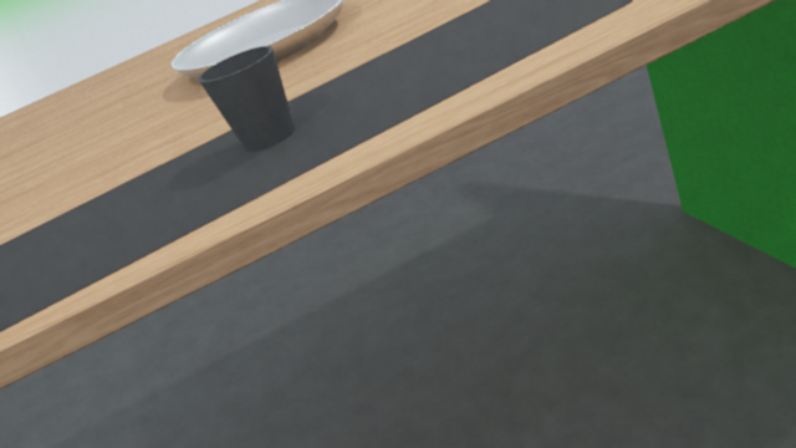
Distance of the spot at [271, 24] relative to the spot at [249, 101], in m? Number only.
0.471
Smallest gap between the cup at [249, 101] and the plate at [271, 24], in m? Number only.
0.196
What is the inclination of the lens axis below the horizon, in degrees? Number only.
25
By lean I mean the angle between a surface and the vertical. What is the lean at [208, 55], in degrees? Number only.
58
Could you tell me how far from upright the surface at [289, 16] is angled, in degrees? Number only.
58
